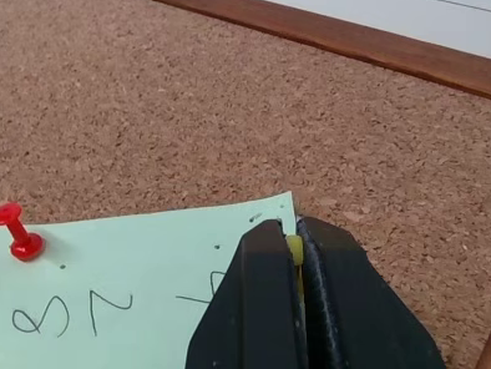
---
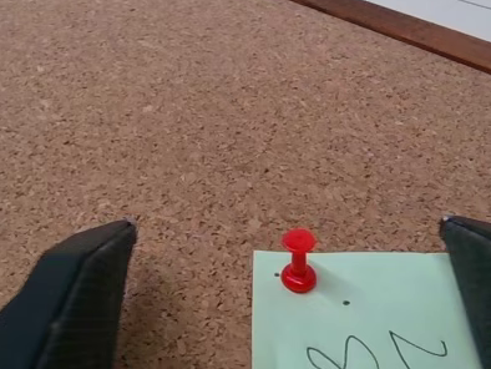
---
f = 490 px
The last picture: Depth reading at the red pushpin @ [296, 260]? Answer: The red pushpin @ [296, 260] sits about 102 mm away.
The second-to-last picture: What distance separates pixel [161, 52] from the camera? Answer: Around 176 mm.
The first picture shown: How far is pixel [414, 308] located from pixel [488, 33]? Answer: They're about 145 mm apart.
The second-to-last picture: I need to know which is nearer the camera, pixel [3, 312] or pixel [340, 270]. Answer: Pixel [340, 270] is nearer.
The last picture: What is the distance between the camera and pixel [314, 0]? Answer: 213 mm or so.
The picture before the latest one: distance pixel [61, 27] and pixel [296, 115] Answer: ~110 mm
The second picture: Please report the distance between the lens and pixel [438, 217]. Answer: 120 mm from the camera.
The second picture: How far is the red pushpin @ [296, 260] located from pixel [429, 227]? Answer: approx 37 mm
